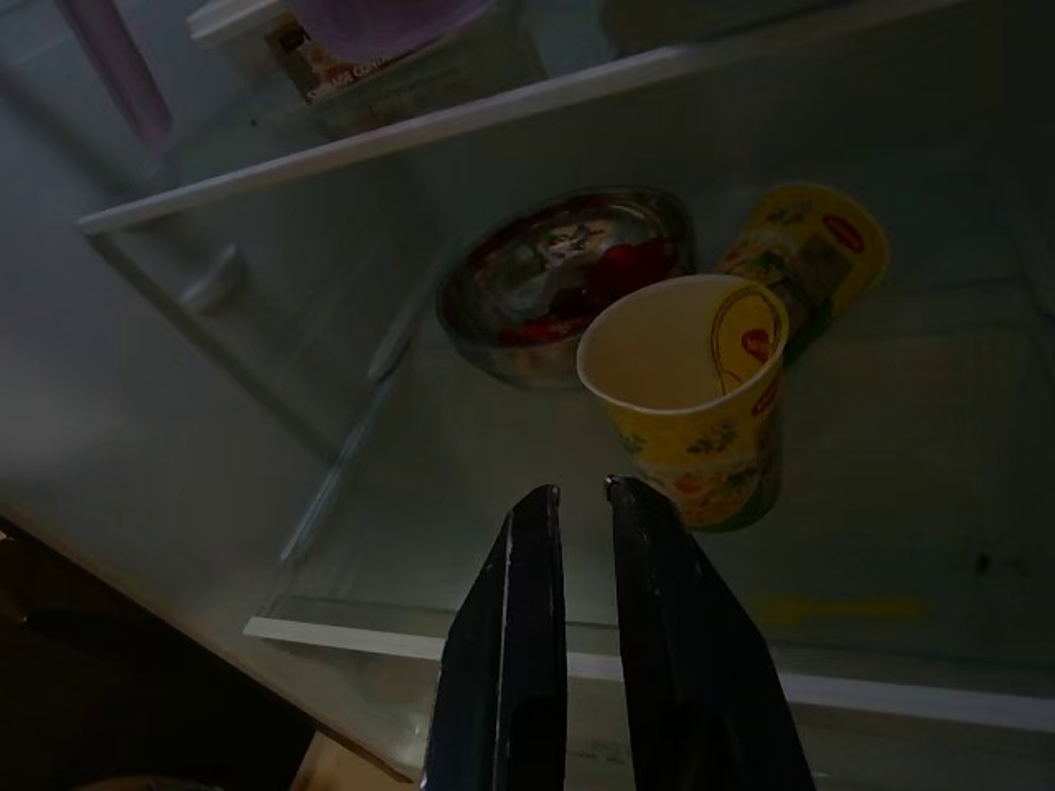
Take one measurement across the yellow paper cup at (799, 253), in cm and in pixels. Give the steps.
Physical size ≈ 7.5 cm
Endpoints: (756, 207), (848, 305)
Size in pixels = √((848 − 756)² + (305 − 207)²) = 134 px
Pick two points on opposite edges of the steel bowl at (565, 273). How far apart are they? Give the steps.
Physical size ≈ 17.1 cm
Endpoints: (475, 365), (650, 188)
Size in pixels = √((650 − 475)² + (365 − 188)²) = 249 px
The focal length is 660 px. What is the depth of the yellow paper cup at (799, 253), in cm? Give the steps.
Depth = focal length × physical size / size in pixels = 660 × 7.5 / 134 = 36.9 cm
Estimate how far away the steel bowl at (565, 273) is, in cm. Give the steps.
Depth = focal length × physical size / size in pixels = 660 × 17.1 / 249 = 45.3 cm
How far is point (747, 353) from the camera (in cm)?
29.9
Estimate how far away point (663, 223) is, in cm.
43.4
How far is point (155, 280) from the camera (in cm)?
35.9
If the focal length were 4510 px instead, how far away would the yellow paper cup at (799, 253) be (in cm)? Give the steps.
Depth = focal length × physical size / size in pixels = 4510 × 7.5 / 134 = 252.4 cm
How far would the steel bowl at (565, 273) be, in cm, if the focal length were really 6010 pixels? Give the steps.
Depth = focal length × physical size / size in pixels = 6010 × 17.1 / 249 = 412.7 cm
